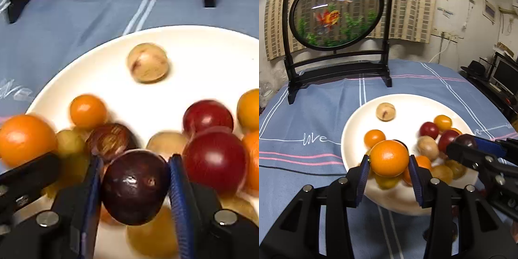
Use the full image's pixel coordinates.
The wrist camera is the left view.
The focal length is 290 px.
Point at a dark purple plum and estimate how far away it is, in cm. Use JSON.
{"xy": [135, 187], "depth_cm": 10.2}
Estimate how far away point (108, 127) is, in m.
0.225
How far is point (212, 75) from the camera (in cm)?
27.1
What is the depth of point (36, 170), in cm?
13.7
